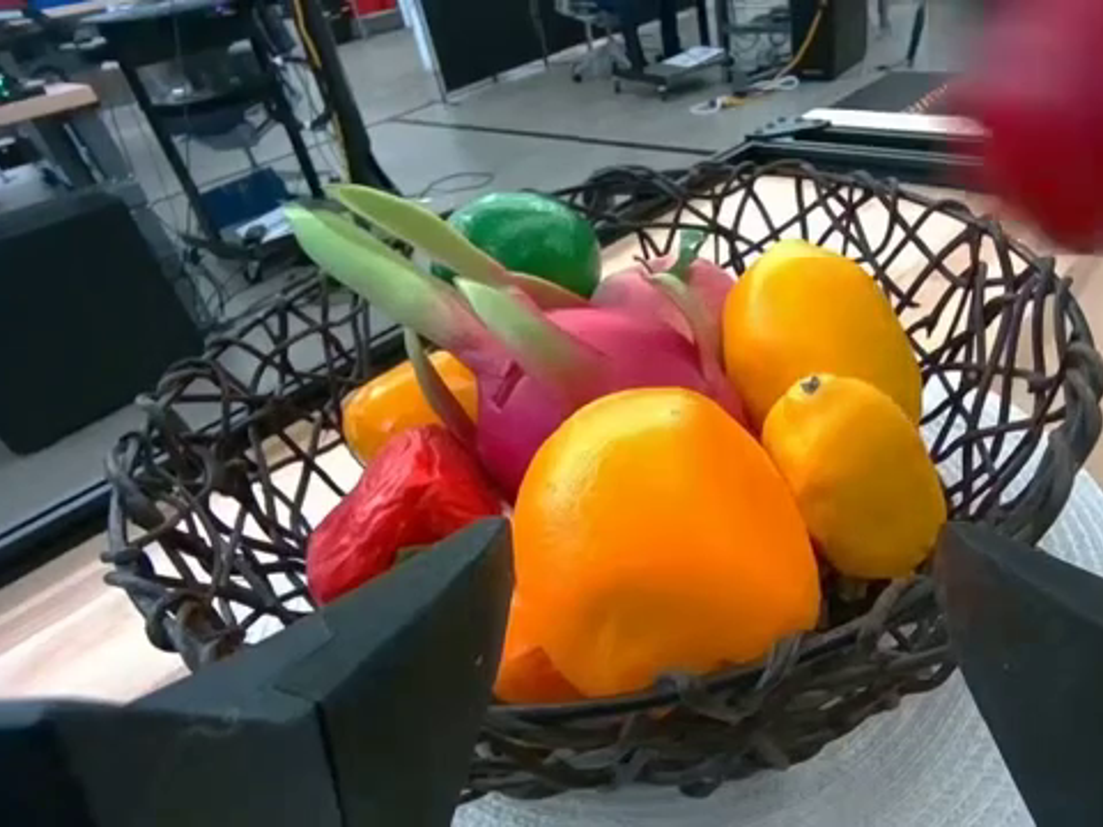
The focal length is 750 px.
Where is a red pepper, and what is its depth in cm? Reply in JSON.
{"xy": [419, 495], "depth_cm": 24.2}
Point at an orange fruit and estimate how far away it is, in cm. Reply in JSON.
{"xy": [807, 311], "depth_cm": 28.2}
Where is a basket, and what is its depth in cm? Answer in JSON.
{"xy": [235, 469], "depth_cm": 27.9}
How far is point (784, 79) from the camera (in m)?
4.364
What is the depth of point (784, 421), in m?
0.237
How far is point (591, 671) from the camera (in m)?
0.152
